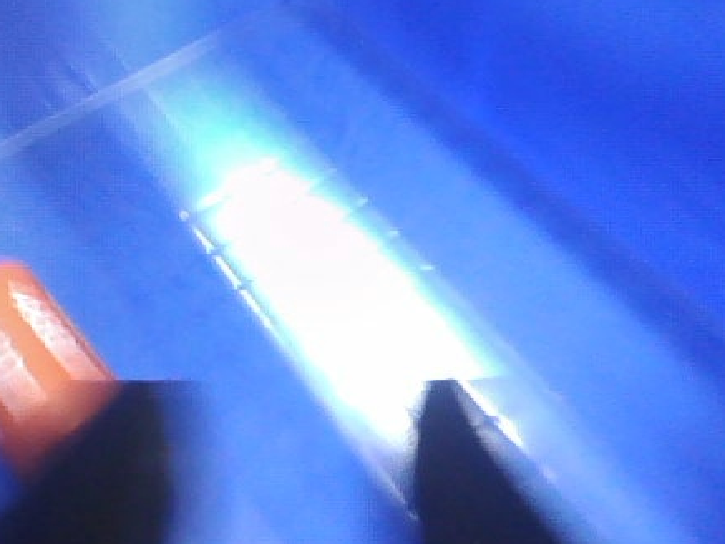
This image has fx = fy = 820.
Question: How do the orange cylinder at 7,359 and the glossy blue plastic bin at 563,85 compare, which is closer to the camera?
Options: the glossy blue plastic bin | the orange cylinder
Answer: the orange cylinder

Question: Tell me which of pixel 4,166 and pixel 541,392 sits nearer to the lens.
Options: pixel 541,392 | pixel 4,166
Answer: pixel 541,392

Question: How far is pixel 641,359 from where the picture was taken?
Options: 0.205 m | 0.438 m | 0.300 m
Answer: 0.300 m

